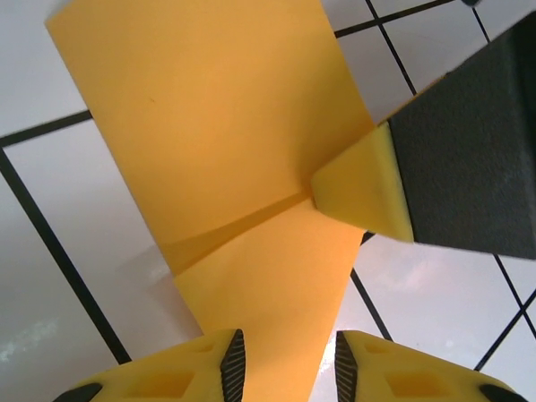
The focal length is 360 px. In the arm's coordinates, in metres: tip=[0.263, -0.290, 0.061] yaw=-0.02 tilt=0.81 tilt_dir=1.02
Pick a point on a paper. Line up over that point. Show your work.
Paper: pixel (223, 134)
Spot straight below the gripper: (232, 329)
Offset right in the picture ≈ -0.006 m
Offset up in the picture ≈ 0.079 m
Picture right, in the arm's axes = (cos(yaw), sin(yaw)) = (cos(-0.02), sin(-0.02)) = (1.000, -0.020)
Picture up, in the arm's axes = (-sin(yaw), cos(yaw)) = (0.020, 1.000)
Move = offset right · picture right + offset up · picture up = -0.006 · (1.000, -0.020) + 0.079 · (0.020, 1.000) = (-0.004, 0.079) m
Goal = tip + move = (0.263, -0.290) + (-0.004, 0.079) = (0.259, -0.211) m
Distance to move = √((-0.004)² + 0.079²) = 0.079 m
Lined up before the move (within 0.02 m)? 0.079 ≥ 0.02, so no
